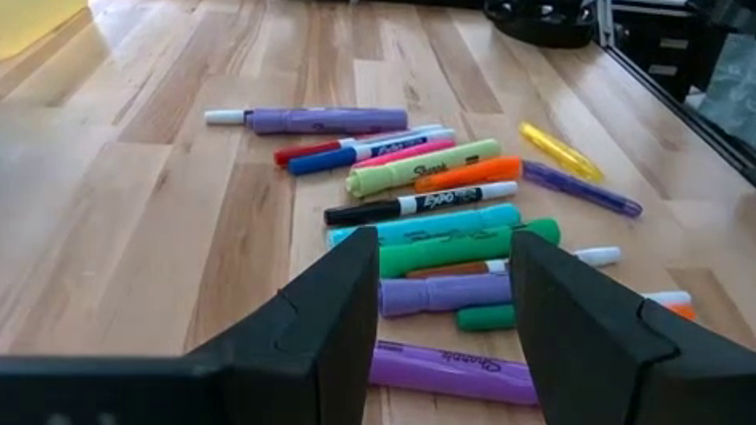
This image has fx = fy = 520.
If you push the orange marker at pixel 497,169 sideways from its right side, as seen from the camera, does it move away from the gripper or toward the gripper? toward the gripper
If I want a cropped picture showing the yellow marker at pixel 558,151 without the purple marker at pixel 409,368, should I cut from the right or left side? left
If the robot clears objects from right to left in the image, which does it pick first, the purple marker at pixel 409,368 or the yellow marker at pixel 558,151? the yellow marker
Taking image rows numbered from the bottom, is the row of the orange marker at pixel 497,169 minus the row of the purple marker at pixel 409,368 positive or negative? positive
